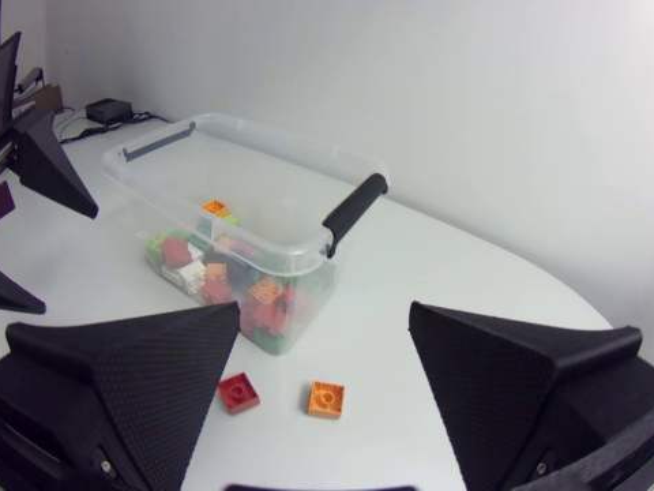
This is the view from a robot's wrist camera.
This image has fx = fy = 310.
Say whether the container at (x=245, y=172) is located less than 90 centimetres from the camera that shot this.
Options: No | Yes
Yes
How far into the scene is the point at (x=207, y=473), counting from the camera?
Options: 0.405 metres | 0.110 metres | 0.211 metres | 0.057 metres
0.211 metres
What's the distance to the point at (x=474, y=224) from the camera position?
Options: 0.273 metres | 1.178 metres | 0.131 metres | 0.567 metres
0.567 metres
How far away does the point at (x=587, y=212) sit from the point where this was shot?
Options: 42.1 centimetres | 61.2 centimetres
42.1 centimetres
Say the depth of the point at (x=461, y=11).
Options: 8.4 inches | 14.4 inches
14.4 inches
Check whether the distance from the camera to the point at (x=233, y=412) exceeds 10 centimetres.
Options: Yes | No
Yes
